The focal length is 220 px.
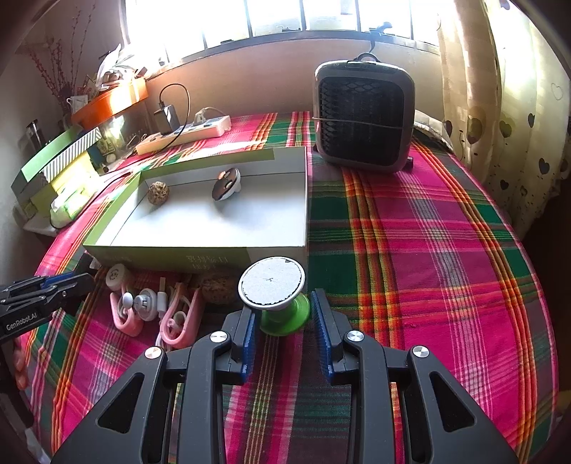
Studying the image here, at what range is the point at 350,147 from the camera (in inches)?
9.02

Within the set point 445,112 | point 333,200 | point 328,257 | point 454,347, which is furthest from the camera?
point 445,112

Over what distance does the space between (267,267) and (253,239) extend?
0.268 ft

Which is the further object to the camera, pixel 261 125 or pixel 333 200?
pixel 261 125

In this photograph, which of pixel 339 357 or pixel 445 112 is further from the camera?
pixel 445 112

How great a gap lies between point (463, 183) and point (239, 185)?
0.304 metres

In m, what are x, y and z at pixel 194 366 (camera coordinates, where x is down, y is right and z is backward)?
(0.043, -0.030, -0.061)

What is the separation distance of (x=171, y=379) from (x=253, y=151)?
234 millimetres

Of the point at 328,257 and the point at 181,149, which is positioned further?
the point at 181,149

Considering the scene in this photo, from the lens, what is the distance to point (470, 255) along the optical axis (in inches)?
5.85

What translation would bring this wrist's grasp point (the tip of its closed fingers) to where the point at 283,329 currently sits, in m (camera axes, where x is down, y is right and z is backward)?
(0.011, -0.001, 0.020)

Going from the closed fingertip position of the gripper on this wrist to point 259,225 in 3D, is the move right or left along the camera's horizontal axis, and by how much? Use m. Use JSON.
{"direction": "left", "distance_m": 0.024}

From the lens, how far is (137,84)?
0.422 meters

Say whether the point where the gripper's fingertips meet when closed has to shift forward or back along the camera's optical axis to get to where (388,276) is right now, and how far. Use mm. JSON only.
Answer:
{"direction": "forward", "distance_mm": 22}

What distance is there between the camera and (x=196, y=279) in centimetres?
17.0

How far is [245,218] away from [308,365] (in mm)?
145

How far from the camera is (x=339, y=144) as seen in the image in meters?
0.233

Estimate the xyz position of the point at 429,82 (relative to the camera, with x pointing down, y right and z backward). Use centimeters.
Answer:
(-40.9, 38.2, -36.6)

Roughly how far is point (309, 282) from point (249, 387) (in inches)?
3.33

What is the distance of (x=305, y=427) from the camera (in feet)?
0.297

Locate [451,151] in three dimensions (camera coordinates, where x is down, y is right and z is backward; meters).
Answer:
(-0.159, 0.302, -0.286)

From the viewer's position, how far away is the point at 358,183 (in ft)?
0.753

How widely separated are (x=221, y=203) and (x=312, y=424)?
22.1 centimetres

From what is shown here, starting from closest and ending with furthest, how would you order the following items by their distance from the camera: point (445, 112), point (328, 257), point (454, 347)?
point (454, 347), point (328, 257), point (445, 112)

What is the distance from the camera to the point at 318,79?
0.193 metres

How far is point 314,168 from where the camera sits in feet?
0.871

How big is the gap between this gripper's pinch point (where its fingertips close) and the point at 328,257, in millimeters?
58
